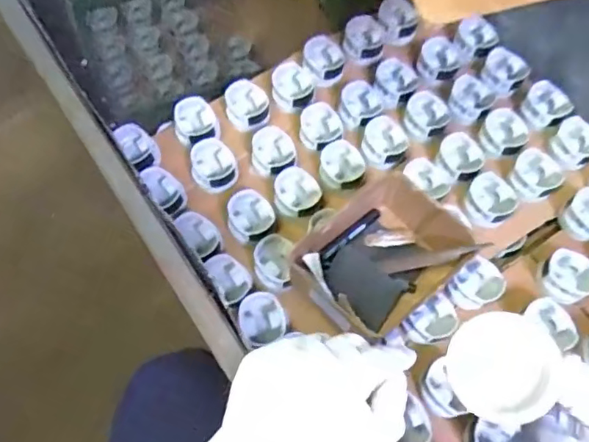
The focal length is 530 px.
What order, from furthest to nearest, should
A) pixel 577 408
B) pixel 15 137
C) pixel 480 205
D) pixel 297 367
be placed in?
pixel 15 137 > pixel 480 205 > pixel 577 408 > pixel 297 367

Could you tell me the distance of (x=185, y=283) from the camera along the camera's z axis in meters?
0.40

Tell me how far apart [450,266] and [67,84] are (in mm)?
540

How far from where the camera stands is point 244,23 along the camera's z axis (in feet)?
4.18

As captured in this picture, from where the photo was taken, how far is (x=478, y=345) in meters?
0.39

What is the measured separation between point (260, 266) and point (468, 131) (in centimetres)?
43.6

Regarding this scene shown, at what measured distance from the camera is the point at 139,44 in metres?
1.29

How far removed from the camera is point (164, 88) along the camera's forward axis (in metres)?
1.23

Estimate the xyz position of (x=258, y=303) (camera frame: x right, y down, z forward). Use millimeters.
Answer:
(-52, 120, 778)

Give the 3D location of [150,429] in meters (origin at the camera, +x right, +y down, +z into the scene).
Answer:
(-0.128, 0.185, 0.476)

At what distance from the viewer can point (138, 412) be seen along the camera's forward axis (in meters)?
0.47

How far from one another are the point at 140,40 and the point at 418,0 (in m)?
0.89

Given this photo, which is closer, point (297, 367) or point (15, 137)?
point (297, 367)

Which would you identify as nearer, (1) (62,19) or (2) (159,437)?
(2) (159,437)

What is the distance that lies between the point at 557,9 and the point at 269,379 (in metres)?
0.82

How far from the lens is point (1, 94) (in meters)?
1.34

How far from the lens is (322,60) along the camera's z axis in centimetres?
96.2

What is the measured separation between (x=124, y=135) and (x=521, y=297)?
692 mm

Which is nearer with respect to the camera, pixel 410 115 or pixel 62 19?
pixel 62 19

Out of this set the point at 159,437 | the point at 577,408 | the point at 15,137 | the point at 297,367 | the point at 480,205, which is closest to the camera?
the point at 297,367

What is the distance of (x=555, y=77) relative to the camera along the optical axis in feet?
3.05

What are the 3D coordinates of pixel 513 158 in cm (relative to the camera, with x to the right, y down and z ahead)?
(36.2, -10.2, 88.1)

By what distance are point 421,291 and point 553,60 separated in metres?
0.49
